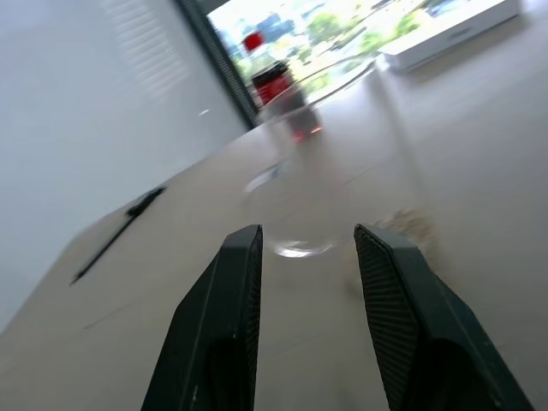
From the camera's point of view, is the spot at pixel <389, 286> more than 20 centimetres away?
No

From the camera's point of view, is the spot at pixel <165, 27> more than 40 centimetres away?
Yes

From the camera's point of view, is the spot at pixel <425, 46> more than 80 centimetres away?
No

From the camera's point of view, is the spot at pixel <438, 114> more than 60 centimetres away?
No

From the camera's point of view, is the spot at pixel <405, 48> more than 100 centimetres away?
No

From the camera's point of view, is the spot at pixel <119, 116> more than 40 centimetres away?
Yes

